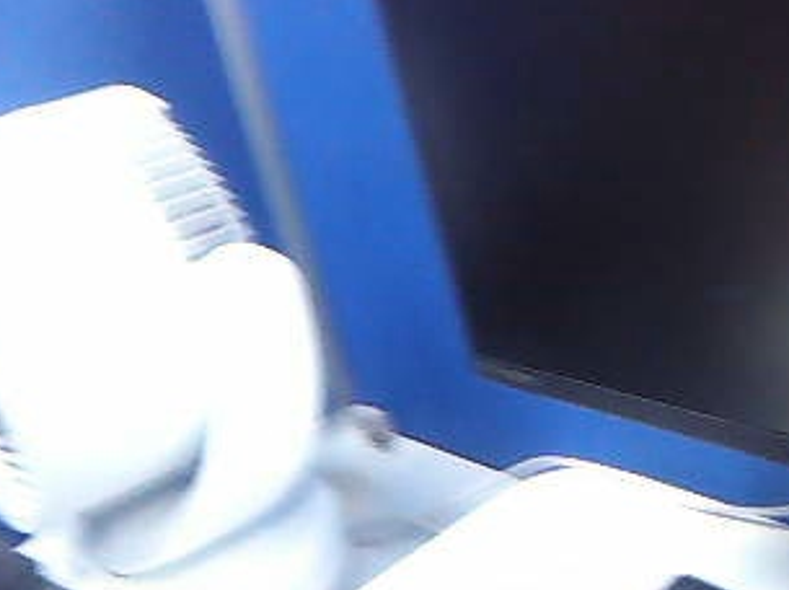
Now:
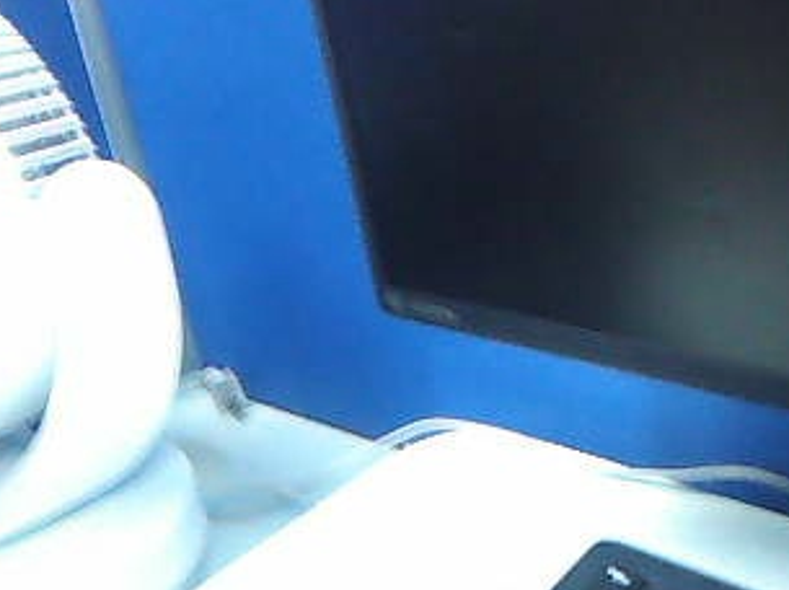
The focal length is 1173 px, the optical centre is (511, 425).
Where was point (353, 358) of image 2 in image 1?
[480, 399]
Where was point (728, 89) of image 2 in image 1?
[732, 198]
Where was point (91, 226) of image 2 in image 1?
[239, 299]
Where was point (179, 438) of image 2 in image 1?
[328, 471]
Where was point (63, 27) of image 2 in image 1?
[229, 110]
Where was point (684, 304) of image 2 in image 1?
[715, 375]
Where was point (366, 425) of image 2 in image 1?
[493, 458]
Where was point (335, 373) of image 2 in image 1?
[465, 412]
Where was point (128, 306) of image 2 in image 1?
[270, 366]
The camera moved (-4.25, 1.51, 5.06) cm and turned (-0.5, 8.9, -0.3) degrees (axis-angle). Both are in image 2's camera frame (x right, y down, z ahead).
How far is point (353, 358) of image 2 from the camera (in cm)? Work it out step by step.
Match in image 1: (480, 399)
Lens distortion: small
Without the rotation = (480, 399) rotated by (0.5, -8.9, 0.3) degrees = (296, 388)
Shift in x = 296 - 353 = -57 px
Pixels from centre = 296 - 511 = -215 px
Depth = (focal length * move right - pixels from centre * move ahead) / shift = (1173 * (-4.25) - (-215) * 5.06) / (-57) = (-4985.25 - (-1087.9)) / (-57) = -3897.35 / (-57) = 68.4 cm
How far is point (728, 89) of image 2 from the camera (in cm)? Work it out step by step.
Match in image 1: (732, 198)
Lens distortion: small
Without the rotation = (732, 198) rotated by (0.5, -8.9, 0.3) degrees = (549, 192)
Shift in x = 549 - 728 = -179 px
Pixels from centre = 549 - 511 = 38 px
Depth = (focal length * move right - pixels from centre * move ahead) / shift = (1173 * (-4.25) - 38 * 5.06) / (-179) = (-4985.25 - 192.28) / (-179) = -5177.53 / (-179) = 28.9 cm
